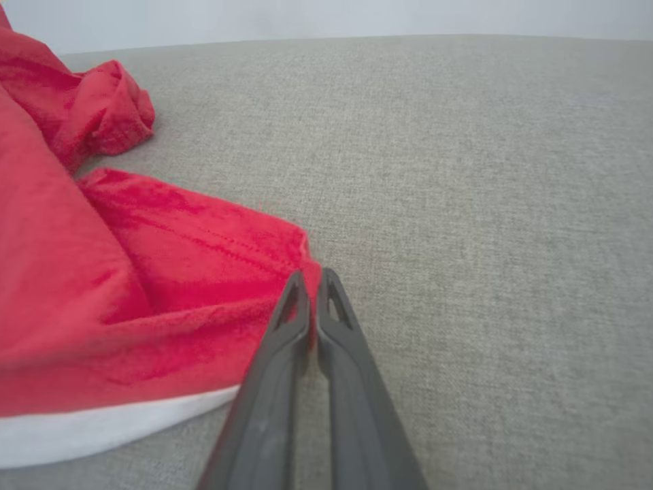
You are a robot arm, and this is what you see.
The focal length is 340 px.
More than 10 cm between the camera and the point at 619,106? Yep.
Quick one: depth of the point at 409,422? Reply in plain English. Close to 9.1 cm.
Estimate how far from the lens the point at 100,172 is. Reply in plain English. 16.5 cm from the camera.
